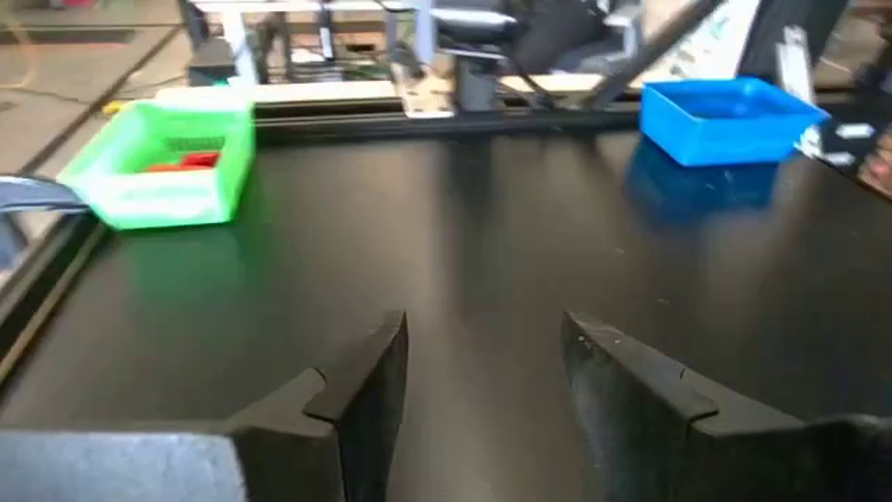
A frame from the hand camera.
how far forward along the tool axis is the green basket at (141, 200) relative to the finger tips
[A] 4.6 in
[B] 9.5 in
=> [B]
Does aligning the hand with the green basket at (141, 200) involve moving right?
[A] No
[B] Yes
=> [A]
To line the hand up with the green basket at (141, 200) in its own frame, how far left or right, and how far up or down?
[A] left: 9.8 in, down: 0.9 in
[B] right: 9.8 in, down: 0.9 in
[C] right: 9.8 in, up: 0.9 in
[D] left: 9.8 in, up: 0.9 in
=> [A]
